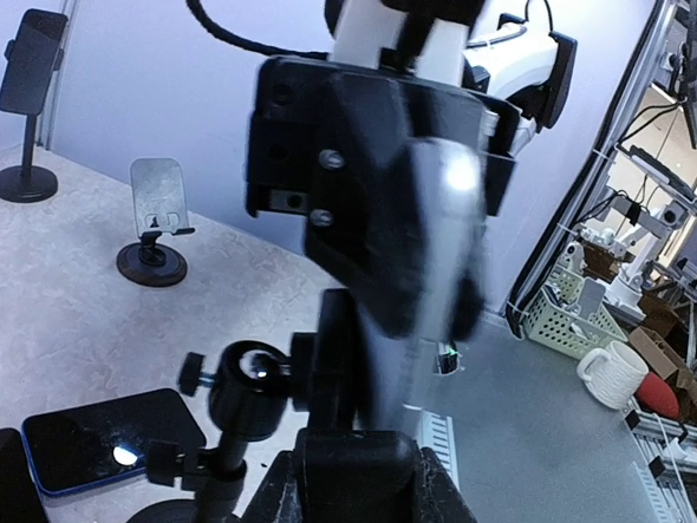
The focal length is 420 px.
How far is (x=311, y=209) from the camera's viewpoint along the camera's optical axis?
0.439ft

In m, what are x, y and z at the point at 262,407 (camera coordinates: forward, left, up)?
(0.142, 0.031, -0.053)

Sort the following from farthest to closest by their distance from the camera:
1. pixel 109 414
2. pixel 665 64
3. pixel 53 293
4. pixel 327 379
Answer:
pixel 665 64 > pixel 53 293 > pixel 109 414 > pixel 327 379

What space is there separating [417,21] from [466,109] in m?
0.033

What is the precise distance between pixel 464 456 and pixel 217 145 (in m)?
0.615

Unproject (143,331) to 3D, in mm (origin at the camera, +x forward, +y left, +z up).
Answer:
(394, 213, -72)

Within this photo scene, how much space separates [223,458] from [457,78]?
0.579 feet

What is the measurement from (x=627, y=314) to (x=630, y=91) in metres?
0.790

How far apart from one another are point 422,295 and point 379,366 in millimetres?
32

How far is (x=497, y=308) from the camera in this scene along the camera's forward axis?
0.761 m

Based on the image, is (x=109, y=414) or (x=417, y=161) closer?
(x=417, y=161)

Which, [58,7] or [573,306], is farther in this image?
[573,306]

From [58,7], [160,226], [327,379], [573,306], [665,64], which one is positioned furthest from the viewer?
[573,306]

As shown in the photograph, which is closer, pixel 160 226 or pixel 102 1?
pixel 160 226

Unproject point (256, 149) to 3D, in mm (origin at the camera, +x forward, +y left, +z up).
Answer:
(138, 32, 39)

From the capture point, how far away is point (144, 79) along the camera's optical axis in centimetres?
65.0

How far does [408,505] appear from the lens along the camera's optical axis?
76 millimetres

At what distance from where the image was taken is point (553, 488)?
1.300ft

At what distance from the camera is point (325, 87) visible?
117 mm

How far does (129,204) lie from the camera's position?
0.595 metres

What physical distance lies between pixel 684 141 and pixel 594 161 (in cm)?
474.4

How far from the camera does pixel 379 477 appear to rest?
75mm

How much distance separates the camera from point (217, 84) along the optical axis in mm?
646
